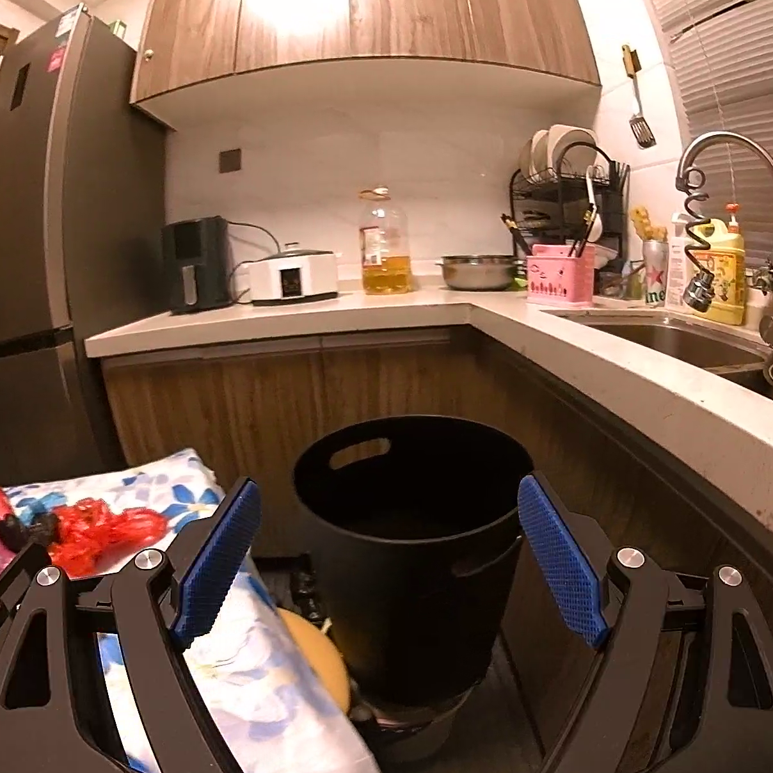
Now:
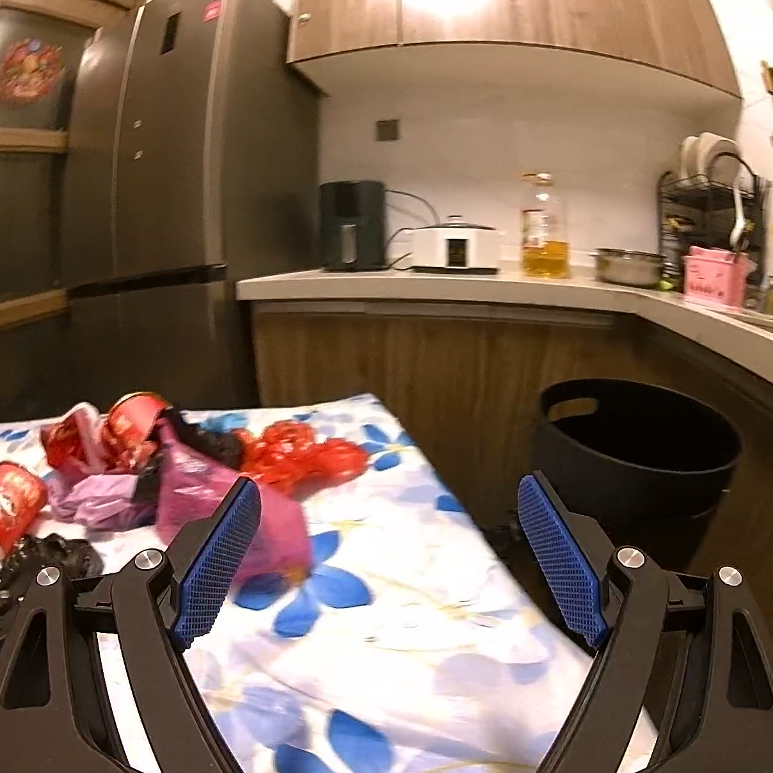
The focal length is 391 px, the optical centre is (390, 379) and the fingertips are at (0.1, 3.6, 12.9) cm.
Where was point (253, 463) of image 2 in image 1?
[55, 543]
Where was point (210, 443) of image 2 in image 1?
[20, 529]
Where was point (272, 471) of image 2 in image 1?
[72, 548]
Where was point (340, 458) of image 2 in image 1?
[139, 526]
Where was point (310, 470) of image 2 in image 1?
[110, 542]
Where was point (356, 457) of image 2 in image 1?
[155, 523]
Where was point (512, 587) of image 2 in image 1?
[266, 647]
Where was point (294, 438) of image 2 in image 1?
[89, 516]
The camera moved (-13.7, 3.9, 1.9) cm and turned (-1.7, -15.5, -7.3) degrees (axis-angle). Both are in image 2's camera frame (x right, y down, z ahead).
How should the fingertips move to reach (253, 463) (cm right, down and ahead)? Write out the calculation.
Same point in image 1: (55, 543)
Lens distortion: too large to triangulate
Depth by eye: about 31.9 cm
Right of the camera: about -11.9 cm
Down from the camera: about 7.3 cm
Offset = (right, down, depth) - fingertips = (-11.9, 7.3, 31.9) - (0.1, 3.6, 12.9) = (-12.0, 3.7, 19.0) cm
Is that point where the fingertips would close? no
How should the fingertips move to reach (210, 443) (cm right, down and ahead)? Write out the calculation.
Same point in image 1: (20, 529)
Lens distortion: too large to triangulate
Depth by eye: about 26.9 cm
Right of the camera: about -13.5 cm
Down from the camera: about 4.8 cm
Offset = (right, down, depth) - fingertips = (-13.5, 4.8, 26.9) - (0.1, 3.6, 12.9) = (-13.6, 1.2, 14.0) cm
Is that point where the fingertips would close? no
